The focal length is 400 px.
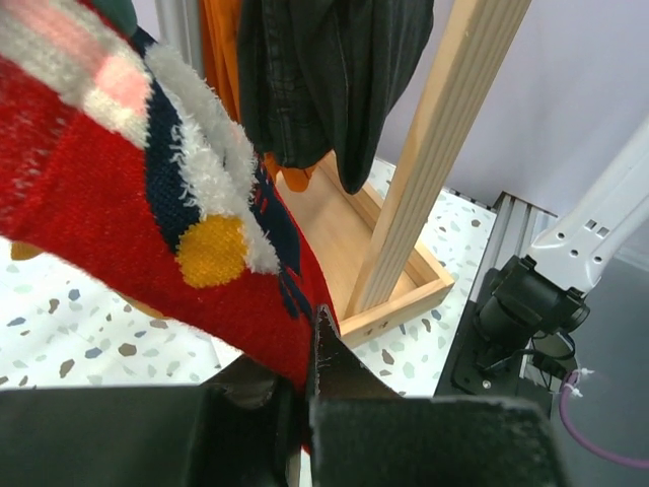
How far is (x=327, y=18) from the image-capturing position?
10.35 inches

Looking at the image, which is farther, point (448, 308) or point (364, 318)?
point (448, 308)

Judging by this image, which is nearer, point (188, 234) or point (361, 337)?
point (188, 234)

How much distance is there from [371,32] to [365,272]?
0.206 metres

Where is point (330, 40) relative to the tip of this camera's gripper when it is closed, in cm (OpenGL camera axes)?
(0.8, 16.8, -12.5)

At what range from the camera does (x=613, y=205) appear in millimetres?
321

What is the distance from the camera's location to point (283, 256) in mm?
110

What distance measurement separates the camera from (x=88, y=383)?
387 mm

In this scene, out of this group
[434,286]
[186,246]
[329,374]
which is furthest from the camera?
[434,286]

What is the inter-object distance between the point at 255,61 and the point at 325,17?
0.215 feet

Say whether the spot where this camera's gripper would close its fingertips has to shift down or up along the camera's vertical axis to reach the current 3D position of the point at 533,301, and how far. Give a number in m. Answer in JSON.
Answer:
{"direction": "down", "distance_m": 0.031}

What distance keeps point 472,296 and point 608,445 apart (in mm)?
217

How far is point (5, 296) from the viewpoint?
16.93 inches

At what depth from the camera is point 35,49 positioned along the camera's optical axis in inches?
1.85

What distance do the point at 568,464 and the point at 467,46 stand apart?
0.425 meters

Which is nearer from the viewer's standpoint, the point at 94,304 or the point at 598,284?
the point at 94,304

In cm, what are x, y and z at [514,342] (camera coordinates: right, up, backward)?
(21.4, -11.1, -45.7)

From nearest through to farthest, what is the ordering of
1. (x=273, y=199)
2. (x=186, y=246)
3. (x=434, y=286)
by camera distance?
(x=186, y=246) → (x=273, y=199) → (x=434, y=286)

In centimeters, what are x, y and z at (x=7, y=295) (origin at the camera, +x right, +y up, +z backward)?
(-35.7, -5.4, -43.1)

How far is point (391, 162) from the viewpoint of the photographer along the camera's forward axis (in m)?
0.758

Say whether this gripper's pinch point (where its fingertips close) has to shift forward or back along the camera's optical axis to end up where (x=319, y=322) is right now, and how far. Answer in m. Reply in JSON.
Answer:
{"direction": "back", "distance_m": 0.028}

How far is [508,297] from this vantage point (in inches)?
16.17

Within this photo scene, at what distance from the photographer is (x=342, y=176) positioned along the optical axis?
1.194 ft

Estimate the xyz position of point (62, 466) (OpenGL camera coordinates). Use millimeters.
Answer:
(-20, -17, -30)

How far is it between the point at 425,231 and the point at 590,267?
0.903 ft

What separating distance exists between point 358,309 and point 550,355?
251 millimetres

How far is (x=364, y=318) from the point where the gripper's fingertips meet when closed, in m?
0.288
